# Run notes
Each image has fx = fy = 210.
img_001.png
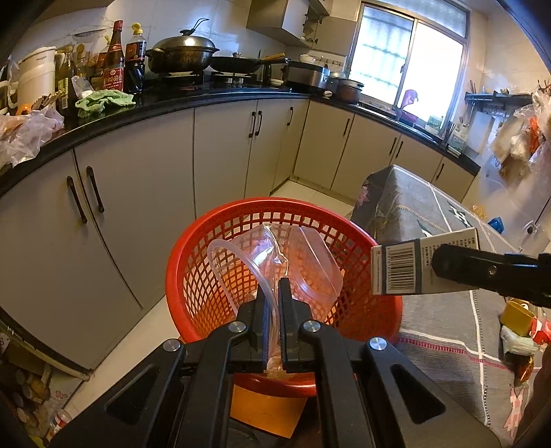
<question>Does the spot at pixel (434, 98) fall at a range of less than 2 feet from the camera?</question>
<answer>No</answer>
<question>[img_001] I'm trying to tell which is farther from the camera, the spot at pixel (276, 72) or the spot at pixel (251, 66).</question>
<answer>The spot at pixel (276, 72)</answer>
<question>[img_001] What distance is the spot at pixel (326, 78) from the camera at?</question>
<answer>4.3 feet</answer>
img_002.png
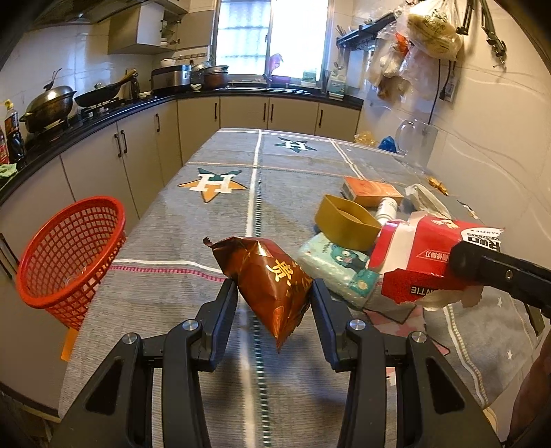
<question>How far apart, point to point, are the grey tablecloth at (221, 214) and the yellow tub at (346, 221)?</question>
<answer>0.5 feet</answer>
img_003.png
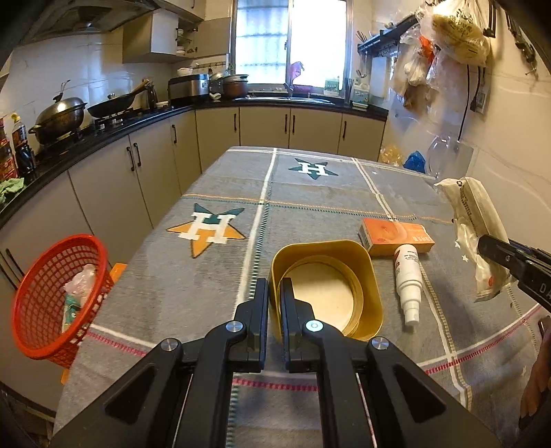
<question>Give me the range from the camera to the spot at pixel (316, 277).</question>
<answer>0.4 feet</answer>
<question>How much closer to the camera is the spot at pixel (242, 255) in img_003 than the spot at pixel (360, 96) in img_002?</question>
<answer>3.6 feet</answer>
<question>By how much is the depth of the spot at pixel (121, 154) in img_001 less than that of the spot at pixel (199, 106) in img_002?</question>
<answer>3.1 feet</answer>
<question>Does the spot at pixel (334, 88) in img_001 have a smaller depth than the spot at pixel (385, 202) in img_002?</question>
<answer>No</answer>
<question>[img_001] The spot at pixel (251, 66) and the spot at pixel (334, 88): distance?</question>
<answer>3.3 feet</answer>
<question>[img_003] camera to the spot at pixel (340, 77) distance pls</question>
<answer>5.1 feet</answer>
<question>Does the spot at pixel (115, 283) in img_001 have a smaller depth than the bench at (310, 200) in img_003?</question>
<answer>No</answer>
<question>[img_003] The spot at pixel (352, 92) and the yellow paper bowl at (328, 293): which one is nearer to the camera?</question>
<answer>The yellow paper bowl at (328, 293)</answer>
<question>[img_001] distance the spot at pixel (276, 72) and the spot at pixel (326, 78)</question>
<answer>1.5 feet</answer>
